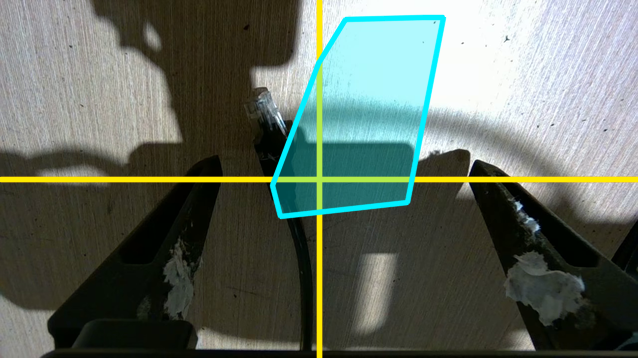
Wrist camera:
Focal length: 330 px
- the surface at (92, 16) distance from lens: 11.9 cm
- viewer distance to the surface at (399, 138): 13.6 cm
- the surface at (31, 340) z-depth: 19.4 cm
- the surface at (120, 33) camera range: 12.1 cm
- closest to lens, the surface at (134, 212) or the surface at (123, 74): The surface at (123, 74)
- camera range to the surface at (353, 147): 13.9 cm
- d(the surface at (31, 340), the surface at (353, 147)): 22.0 cm
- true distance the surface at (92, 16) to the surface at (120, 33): 1.0 cm
